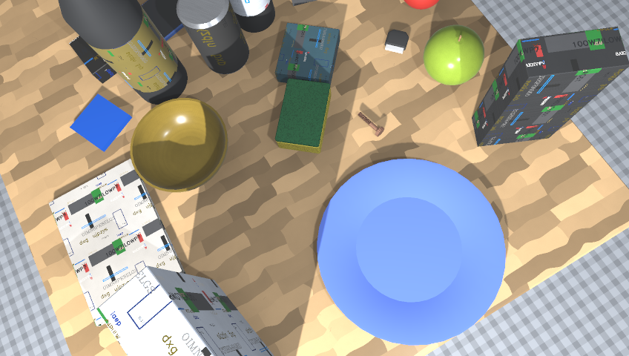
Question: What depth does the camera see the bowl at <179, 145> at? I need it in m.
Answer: 0.653 m

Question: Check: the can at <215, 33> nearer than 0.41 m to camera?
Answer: no

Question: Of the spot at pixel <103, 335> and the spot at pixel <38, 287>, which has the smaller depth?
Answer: the spot at pixel <103, 335>

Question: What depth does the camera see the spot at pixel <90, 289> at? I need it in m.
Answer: 0.602 m

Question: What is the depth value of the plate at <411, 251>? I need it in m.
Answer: 0.587 m

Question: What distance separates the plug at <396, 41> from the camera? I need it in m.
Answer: 0.661 m

